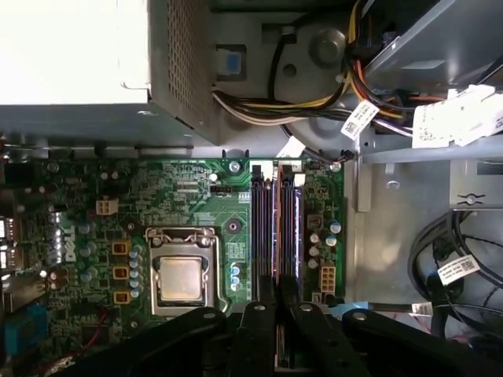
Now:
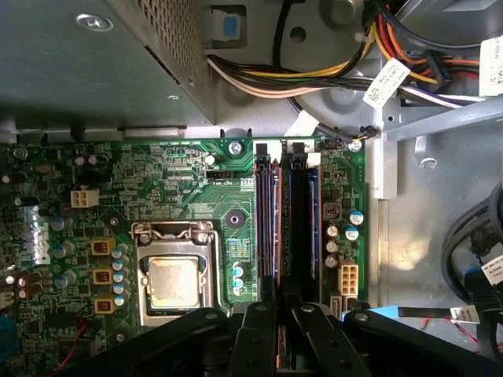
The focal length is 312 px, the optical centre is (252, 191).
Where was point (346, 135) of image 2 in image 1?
[328, 158]
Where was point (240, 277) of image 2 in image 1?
[237, 275]
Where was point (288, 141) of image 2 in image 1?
[279, 162]
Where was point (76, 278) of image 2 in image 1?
[98, 273]
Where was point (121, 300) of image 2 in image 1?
[136, 293]
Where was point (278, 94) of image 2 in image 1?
[272, 122]
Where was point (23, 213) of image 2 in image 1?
[54, 217]
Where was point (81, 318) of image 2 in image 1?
[102, 307]
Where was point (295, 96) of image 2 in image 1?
[286, 124]
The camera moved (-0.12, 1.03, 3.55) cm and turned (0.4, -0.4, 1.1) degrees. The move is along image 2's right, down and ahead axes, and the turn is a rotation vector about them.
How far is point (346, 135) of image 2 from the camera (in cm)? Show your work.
Match in image 1: (328, 158)
Lens distortion: small
Without the rotation = (328, 158) rotated by (-0.4, 0.4, -1.1) degrees = (330, 159)
Parallax in y = 159 - 135 = 24 px
Pixels from centre = 159 - 191 = -32 px
Depth = (focal length * move down - pixels from centre * move ahead) / parallax = (312 * 1.03 - (-32) * 3.55) / 24 = (321.36 - (-113.6)) / 24 = 434.96 / 24 = 18.1 cm
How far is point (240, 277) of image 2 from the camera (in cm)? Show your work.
Match in image 1: (237, 275)
Lens distortion: small
Without the rotation = (237, 275) rotated by (-0.4, 0.4, -1.1) degrees = (241, 278)
Parallax in x = 241 - 240 = 1 px, too small to triangulate
Estimated depth ~ 19.3 cm
